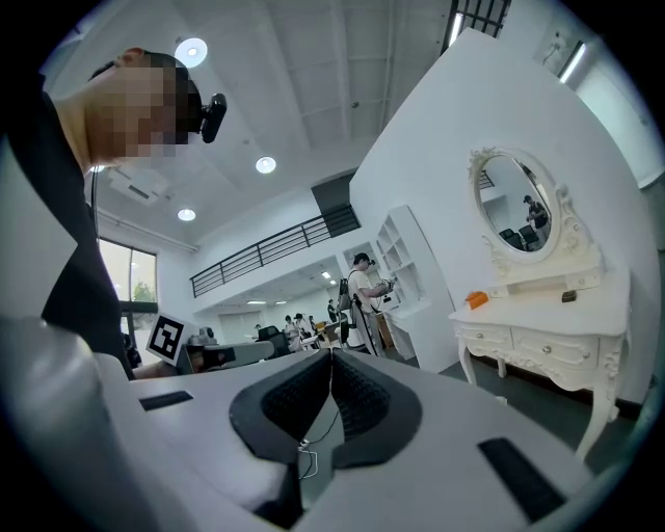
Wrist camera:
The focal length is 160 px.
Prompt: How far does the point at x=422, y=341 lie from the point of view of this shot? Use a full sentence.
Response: In camera coordinates, the point at x=422, y=341 has a depth of 141 centimeters.

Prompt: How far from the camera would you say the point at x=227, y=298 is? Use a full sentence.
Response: The camera sees the point at x=227, y=298 at a depth of 399 centimeters.

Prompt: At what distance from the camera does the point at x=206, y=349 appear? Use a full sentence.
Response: The distance from the camera to the point at x=206, y=349 comes out to 17 centimeters.

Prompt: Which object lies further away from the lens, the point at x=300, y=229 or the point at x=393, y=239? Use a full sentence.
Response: Of the point at x=300, y=229 and the point at x=393, y=239, the more distant from the viewpoint is the point at x=300, y=229.

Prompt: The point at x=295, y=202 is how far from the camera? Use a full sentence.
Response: In camera coordinates, the point at x=295, y=202 has a depth of 445 centimeters.

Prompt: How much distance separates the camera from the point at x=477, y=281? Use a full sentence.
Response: The distance between the lens and the point at x=477, y=281 is 101 centimeters.

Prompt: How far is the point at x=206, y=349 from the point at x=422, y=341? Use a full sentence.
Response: The estimated distance from the point at x=422, y=341 to the point at x=206, y=349 is 177 centimeters.

